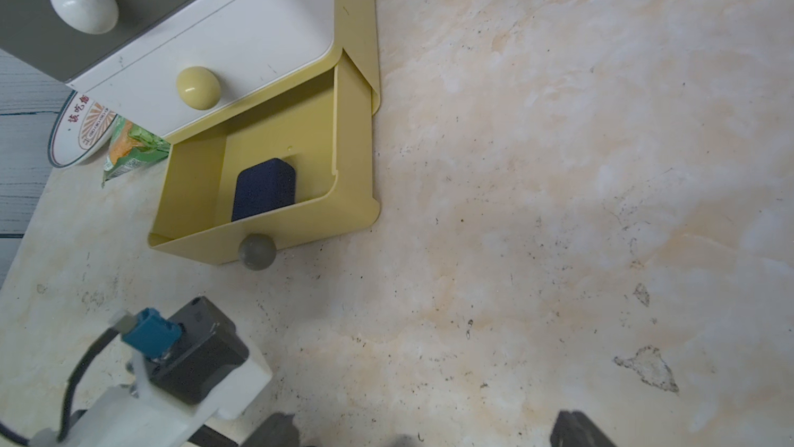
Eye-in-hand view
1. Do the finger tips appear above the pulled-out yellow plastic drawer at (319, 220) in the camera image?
no
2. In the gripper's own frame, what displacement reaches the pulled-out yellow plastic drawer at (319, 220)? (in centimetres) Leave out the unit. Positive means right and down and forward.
[-8.4, 3.8, 18.0]
